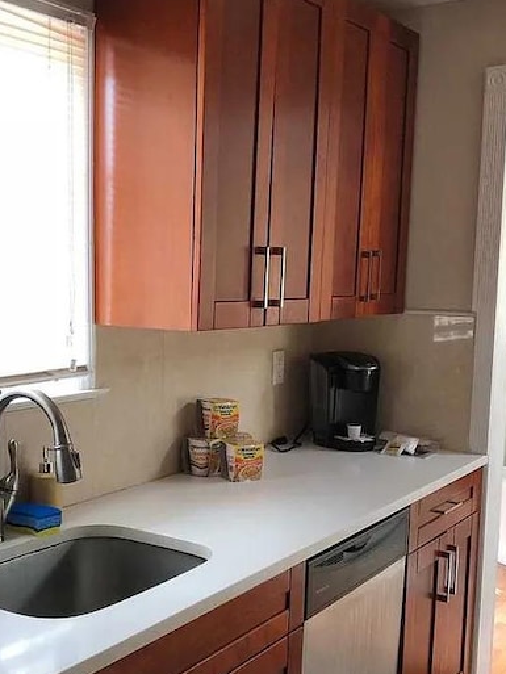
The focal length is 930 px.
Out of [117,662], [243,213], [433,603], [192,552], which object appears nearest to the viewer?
[117,662]

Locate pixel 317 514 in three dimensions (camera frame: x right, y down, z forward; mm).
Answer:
(162, 447, 2338)

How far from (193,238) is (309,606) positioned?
905mm

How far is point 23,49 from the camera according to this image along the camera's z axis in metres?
2.17

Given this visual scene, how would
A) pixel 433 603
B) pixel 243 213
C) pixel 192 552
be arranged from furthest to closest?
pixel 433 603, pixel 243 213, pixel 192 552

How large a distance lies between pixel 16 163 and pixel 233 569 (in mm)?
1058

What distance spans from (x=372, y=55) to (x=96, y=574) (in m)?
1.81

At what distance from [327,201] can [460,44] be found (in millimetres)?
854

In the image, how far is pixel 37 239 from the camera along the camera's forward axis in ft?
7.38

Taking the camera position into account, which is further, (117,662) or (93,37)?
(93,37)

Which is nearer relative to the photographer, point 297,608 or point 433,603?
point 297,608

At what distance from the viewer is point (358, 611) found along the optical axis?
7.79ft

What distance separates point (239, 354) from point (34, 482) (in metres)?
1.02

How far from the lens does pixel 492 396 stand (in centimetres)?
321

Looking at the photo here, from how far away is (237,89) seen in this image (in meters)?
2.34

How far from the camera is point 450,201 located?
326cm

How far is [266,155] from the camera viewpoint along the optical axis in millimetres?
2478

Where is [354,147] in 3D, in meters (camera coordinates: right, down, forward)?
(0.31, -0.58, 2.93)

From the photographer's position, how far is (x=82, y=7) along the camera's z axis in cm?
232

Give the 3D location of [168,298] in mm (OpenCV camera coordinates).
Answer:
(-207, -93, 2299)

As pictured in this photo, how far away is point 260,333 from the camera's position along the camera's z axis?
3.15m

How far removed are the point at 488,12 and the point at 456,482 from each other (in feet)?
5.04

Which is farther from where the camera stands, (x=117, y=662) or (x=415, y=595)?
(x=415, y=595)
